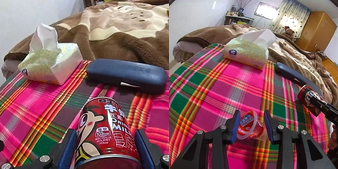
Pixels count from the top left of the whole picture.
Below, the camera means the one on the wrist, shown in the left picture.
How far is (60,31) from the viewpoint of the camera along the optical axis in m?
0.604

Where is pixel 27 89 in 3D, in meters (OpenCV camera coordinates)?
(-0.141, 0.009, 0.315)

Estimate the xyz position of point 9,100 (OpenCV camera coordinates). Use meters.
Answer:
(-0.187, 0.035, 0.304)

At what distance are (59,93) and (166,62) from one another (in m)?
0.280

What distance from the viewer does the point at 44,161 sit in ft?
0.235

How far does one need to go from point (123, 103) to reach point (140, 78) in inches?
1.94

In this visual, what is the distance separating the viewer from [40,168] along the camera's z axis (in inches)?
2.58

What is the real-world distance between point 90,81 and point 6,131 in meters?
0.197

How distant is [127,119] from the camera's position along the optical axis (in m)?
0.176

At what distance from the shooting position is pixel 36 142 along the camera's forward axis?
19.1 cm

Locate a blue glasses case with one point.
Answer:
[126, 75]

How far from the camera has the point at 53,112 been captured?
0.758 ft

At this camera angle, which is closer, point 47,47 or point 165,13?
point 47,47

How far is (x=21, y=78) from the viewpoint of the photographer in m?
0.378

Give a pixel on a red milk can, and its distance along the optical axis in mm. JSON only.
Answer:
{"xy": [107, 146], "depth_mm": 84}

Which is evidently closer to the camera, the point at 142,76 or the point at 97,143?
the point at 97,143

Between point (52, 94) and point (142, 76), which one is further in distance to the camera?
point (52, 94)

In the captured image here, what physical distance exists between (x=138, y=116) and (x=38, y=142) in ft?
0.512

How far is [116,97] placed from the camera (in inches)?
8.42
